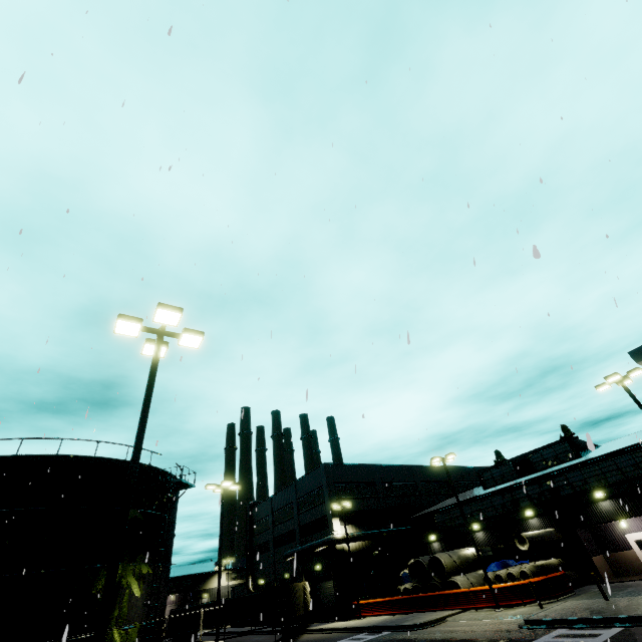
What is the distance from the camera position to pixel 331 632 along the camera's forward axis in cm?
2722

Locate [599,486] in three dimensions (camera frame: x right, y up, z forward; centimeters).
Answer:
(2248, -1333, 2592)

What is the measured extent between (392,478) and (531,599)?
25.2 metres

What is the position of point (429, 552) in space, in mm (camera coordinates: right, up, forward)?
(12418, -26381, 36625)

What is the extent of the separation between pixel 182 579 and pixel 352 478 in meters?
48.2

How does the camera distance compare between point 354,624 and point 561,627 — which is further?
point 354,624

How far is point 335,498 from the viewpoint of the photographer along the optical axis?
3928 centimetres

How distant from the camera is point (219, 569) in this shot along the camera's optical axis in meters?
20.8

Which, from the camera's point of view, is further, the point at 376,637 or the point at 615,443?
the point at 615,443

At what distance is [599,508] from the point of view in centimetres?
2556

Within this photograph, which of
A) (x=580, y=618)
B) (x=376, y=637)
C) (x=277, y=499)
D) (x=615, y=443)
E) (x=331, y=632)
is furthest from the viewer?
(x=277, y=499)

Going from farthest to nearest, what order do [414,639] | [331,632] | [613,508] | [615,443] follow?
[615,443]
[331,632]
[613,508]
[414,639]

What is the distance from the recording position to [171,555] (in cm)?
2581

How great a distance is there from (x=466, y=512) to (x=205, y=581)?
59.1 m

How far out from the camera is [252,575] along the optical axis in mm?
49562

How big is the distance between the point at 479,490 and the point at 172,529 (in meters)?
34.7

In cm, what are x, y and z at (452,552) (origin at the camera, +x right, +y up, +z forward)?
(1210, -2122, 2945)

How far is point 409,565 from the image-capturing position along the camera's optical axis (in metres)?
32.3

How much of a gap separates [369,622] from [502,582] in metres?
11.3

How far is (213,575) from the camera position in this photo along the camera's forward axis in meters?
66.1

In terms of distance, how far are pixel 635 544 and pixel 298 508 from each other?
114 ft

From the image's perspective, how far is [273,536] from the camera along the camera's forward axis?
157 feet

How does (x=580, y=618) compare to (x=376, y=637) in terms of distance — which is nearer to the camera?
(x=580, y=618)
